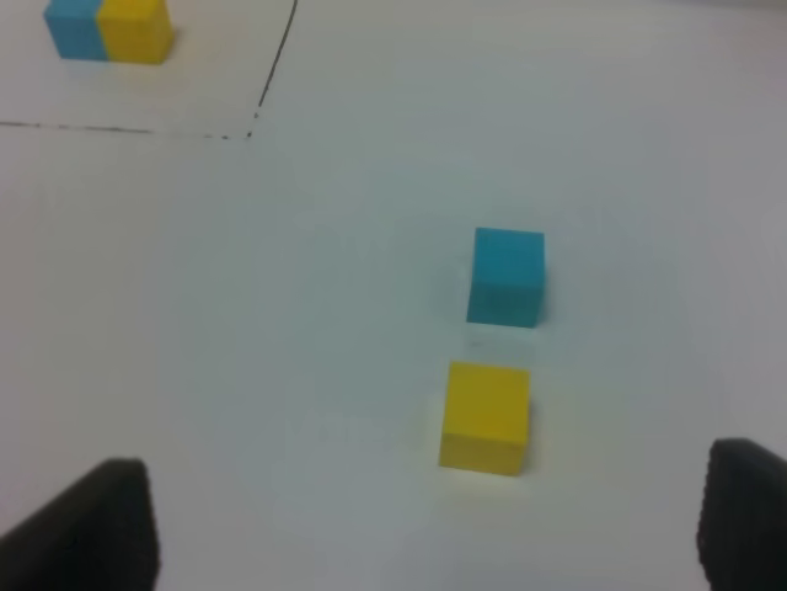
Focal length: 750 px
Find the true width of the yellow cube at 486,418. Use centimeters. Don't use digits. Four centimetres
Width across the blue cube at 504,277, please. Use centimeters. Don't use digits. Four centimetres
